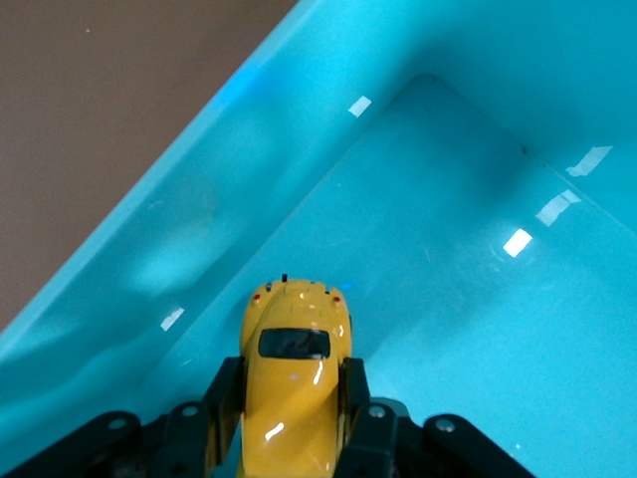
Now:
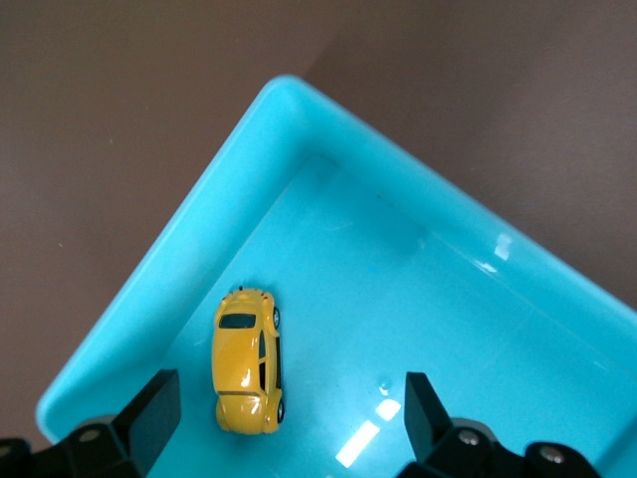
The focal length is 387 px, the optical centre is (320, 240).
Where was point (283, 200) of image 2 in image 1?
[366, 146]
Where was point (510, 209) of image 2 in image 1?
out of view
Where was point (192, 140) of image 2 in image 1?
[221, 44]
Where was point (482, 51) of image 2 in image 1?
out of view
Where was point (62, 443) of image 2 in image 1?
on the gripper
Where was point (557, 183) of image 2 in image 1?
out of view
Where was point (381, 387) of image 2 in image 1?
hidden
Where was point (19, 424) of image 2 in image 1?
out of view
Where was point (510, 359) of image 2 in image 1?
out of view
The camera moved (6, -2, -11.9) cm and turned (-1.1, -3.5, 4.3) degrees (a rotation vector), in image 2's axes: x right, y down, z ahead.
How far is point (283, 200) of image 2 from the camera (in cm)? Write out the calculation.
Same point in image 1: (366, 146)
Lens distortion: small
With the camera's turn undone = (366, 146) rotated by (1.1, 3.5, -4.3) degrees = (383, 133)
Disparity in x = 383 − 283 = 100 px
Pixels from centre = 383 − 320 = 63 px
Depth = (focal length × move right − pixels from centre × move ahead) / disparity = (387 × 6 − 63 × (-11.9)) / 100 = (2322 − (-749.7)) / 100 = 3071.7 / 100 = 30.7 cm
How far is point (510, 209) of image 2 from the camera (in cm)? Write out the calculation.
Same point in image 1: out of view, so can't triangulate
Estimated depth ≈ 27.7 cm
